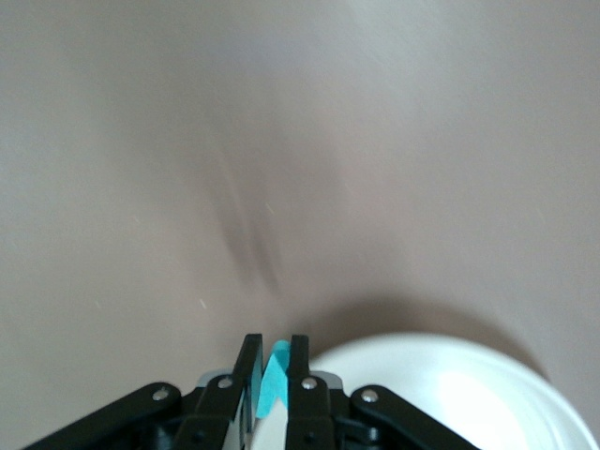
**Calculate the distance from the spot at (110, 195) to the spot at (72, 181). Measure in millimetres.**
28 mm

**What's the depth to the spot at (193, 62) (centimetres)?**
20.9 cm

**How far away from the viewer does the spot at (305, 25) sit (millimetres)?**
196 mm

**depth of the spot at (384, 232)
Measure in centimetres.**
20.8 cm

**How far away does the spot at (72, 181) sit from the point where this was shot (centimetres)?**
23.4 cm

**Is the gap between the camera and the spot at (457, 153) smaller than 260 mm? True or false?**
true

